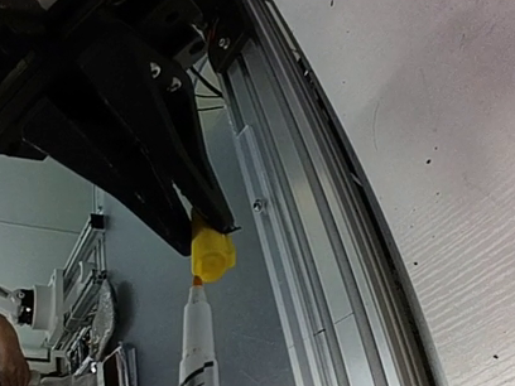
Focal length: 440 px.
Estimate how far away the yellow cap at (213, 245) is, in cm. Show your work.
Actual size: about 1.4 cm
Edges: (192, 245), (234, 245)
Size in the image = 234 - 192 = 42 px
Depth = focal length * actual size / size in the image = 440 * 1.4 / 42 = 14.7 cm
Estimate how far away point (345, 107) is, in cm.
31.3
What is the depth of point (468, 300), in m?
0.201
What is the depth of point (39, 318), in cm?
94.5
